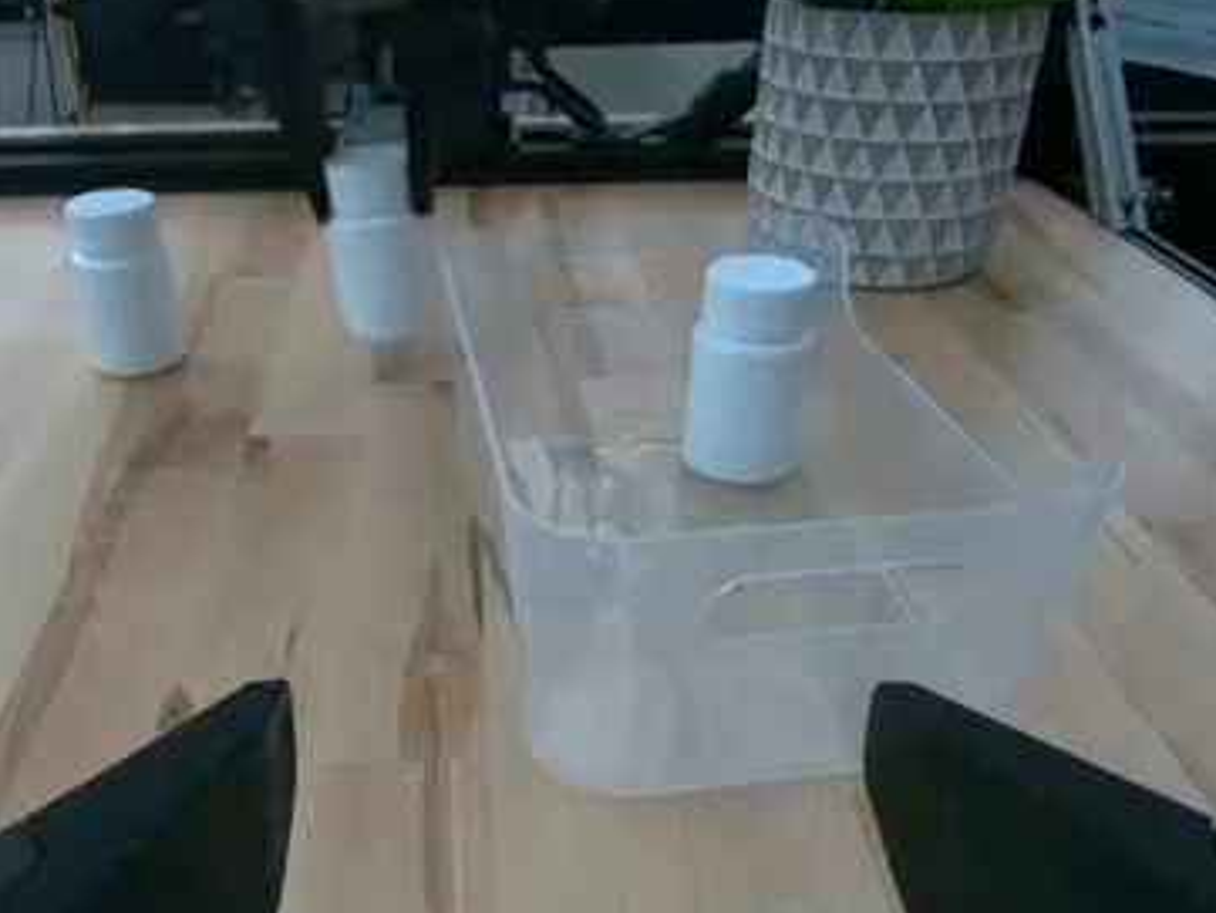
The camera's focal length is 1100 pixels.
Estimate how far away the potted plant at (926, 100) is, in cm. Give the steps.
Physical size ≈ 15.1 cm
Edges: (761, 51), (1023, 129)
Size in the image = √((1023 - 761)² + (129 - 51)²) = 273 px
Distance = focal length × physical size / size in the image = 1100 × 15.1 / 273 = 60.8 cm
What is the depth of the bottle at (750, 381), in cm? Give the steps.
Physical size ≈ 8.4 cm
Edges: (738, 484), (765, 256)
Size in the image = √((765 - 738)² + (484 - 256)²) = 230 px
Distance = focal length × physical size / size in the image = 1100 × 8.4 / 230 = 40.2 cm
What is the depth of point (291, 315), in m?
0.562
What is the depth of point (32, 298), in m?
0.585
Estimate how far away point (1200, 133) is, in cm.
86.2
